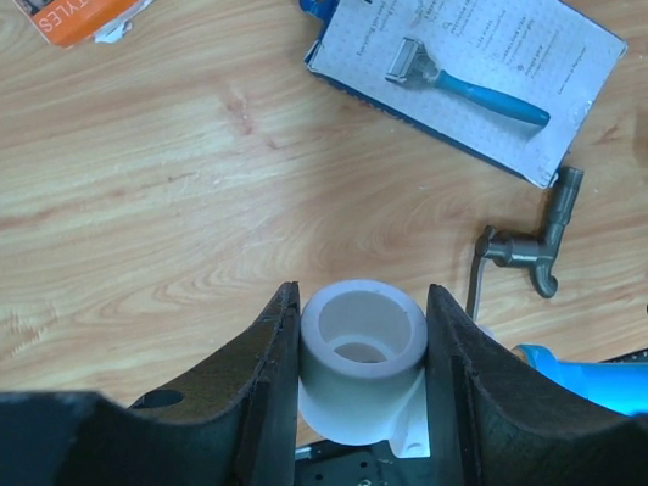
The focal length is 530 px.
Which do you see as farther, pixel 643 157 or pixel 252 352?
pixel 643 157

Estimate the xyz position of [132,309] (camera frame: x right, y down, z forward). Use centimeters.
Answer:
(-14.5, 5.1, 41.7)

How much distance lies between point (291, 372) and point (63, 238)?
13.43 inches

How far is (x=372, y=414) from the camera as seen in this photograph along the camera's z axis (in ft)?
0.430

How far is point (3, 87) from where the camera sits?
0.363 metres

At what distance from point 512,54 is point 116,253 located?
31.5 cm

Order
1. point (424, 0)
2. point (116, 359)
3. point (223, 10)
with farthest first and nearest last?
point (116, 359) > point (223, 10) > point (424, 0)

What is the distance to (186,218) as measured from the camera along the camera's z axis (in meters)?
0.397

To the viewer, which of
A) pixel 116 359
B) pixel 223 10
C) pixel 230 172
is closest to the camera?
pixel 223 10

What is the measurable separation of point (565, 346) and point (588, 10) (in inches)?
10.89

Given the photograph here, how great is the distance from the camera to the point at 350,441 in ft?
0.458

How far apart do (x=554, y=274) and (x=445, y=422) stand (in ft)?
1.193

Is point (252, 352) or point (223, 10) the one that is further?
point (223, 10)

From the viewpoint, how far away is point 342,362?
0.124 metres

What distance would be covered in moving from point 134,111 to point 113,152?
0.108 ft

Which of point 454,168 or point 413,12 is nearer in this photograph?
point 413,12

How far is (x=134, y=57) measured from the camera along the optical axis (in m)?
0.360

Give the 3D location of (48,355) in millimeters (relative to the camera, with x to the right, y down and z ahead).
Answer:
(-210, 86, 425)

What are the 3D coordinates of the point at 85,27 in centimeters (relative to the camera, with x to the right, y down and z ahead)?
(-14.6, -13.4, 33.6)

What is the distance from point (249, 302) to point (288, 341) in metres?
0.321

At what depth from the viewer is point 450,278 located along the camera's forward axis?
422mm

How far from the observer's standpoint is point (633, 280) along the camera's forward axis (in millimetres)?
432

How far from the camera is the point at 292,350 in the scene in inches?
4.33
